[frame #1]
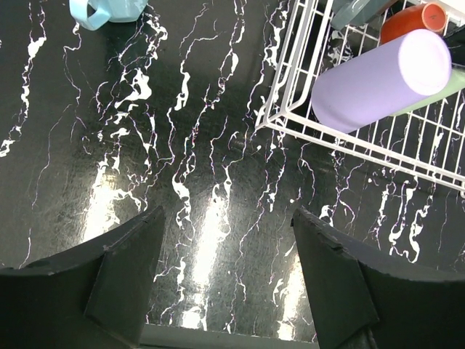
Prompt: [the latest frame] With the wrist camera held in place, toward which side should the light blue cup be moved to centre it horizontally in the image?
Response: right

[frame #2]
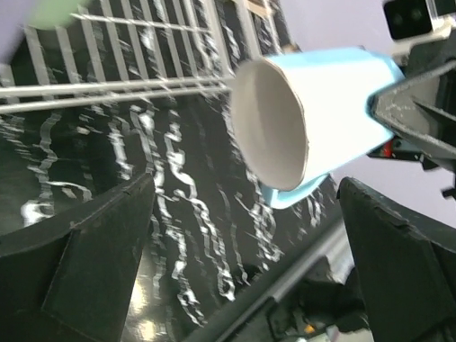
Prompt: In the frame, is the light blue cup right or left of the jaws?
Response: right

